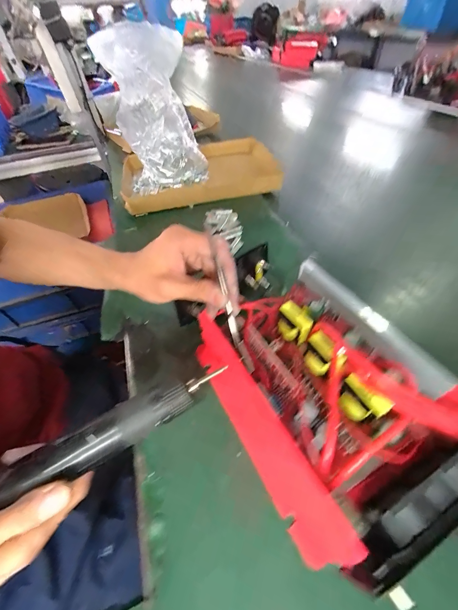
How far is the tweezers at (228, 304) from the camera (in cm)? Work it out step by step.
Opposite edges: (206, 228), (248, 370)
Physical size across the view ≈ 13.7 cm
Apparent size = √((248 - 206)² + (370 - 228)²) = 148 px
Focal length ≈ 260 px
Depth = focal length × physical size / apparent size = 260 × 13.7 / 148 = 24.1 cm
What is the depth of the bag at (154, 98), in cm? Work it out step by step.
Opposite edges: (126, 20), (178, 187)
Physical size across the view ≈ 35.3 cm
Apparent size = √((178 - 126)² + (187 - 20)²) = 175 px
Depth = focal length × physical size / apparent size = 260 × 35.3 / 175 = 52.4 cm
